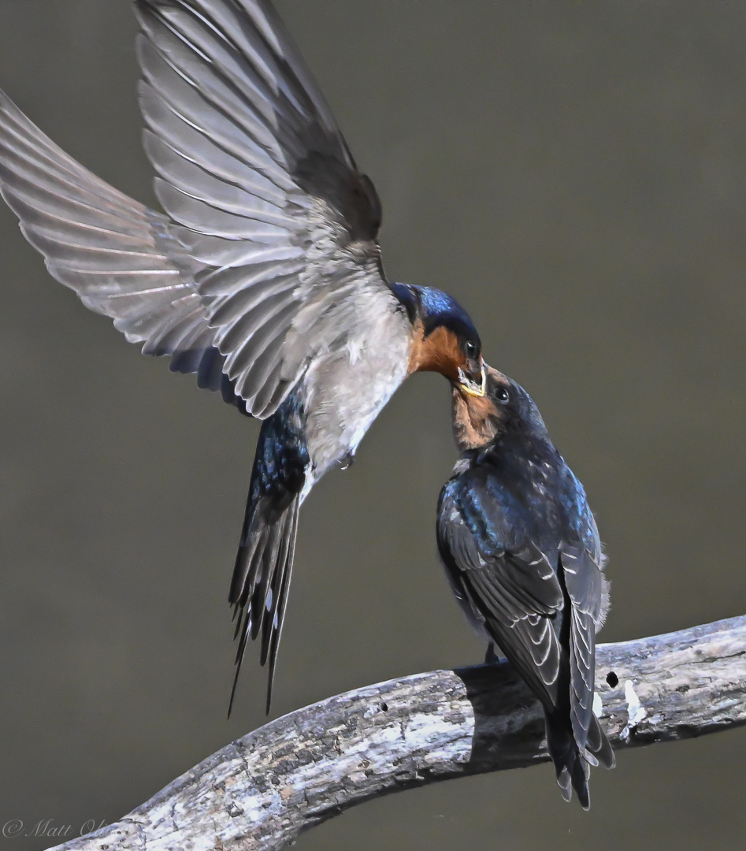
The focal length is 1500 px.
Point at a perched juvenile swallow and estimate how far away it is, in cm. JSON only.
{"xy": [529, 565], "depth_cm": 42.0}
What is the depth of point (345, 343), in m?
0.41
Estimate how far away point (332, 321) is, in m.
0.40
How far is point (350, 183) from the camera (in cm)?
36.9
